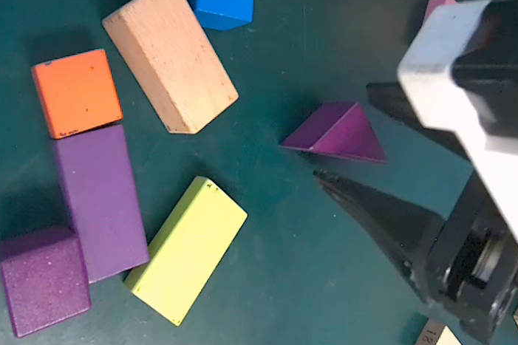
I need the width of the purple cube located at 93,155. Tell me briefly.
0.028 m or so.
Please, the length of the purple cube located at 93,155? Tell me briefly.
Approximately 0.059 m.
